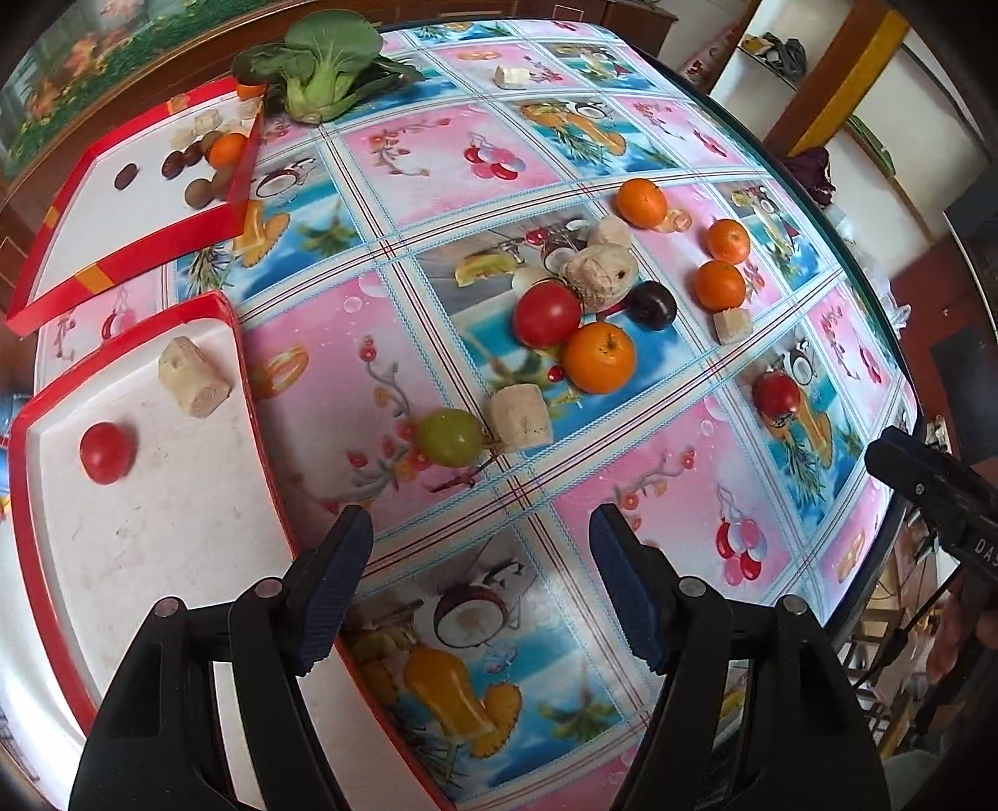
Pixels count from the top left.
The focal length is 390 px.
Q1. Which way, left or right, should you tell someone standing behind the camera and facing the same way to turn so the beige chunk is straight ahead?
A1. left

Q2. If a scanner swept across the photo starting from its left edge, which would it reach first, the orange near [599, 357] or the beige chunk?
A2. the beige chunk

